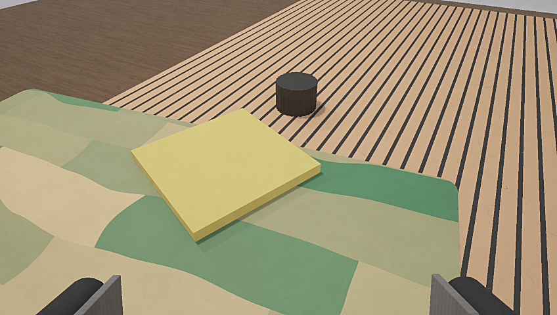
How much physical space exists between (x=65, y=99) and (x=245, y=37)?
0.812 feet

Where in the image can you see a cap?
(296,94)

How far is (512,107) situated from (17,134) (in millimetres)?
456

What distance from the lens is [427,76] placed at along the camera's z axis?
1.285 feet

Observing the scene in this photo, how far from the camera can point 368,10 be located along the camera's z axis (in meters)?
0.597

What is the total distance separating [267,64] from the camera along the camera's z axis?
419 mm

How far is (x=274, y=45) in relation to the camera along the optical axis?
468 mm

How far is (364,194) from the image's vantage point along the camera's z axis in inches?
9.57

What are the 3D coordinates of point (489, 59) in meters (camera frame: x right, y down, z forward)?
(0.259, -0.121, 0.428)

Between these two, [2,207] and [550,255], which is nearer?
[550,255]

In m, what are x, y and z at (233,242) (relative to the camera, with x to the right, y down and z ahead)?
(-0.027, 0.052, 0.211)

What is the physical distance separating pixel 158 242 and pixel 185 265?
0.084 feet

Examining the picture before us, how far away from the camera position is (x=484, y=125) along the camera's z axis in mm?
312

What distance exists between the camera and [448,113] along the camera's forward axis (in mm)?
329

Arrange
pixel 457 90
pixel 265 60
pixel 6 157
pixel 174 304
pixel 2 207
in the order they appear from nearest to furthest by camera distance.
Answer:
pixel 174 304 → pixel 2 207 → pixel 6 157 → pixel 457 90 → pixel 265 60

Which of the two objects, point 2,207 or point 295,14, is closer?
point 2,207

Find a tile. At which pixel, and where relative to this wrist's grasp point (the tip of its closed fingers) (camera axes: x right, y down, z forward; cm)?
(222, 170), offset (-4.0, -3.2, 15.4)

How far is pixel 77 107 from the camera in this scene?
0.339m

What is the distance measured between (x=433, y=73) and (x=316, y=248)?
28.6 centimetres
